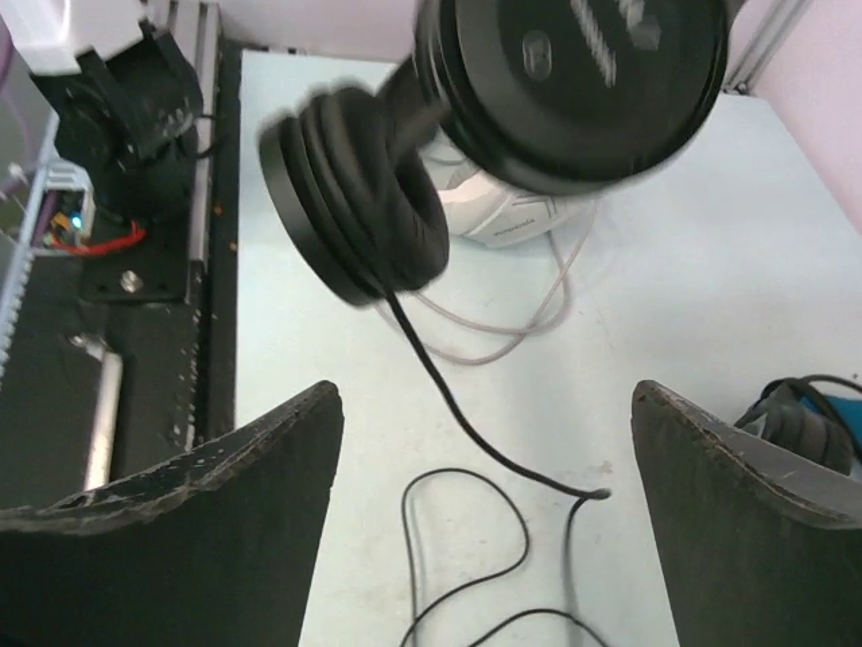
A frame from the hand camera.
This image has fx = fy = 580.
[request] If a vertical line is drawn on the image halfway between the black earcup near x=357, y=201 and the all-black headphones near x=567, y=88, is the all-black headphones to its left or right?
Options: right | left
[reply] right
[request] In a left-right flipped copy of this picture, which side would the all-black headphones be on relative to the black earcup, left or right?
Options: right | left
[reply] left
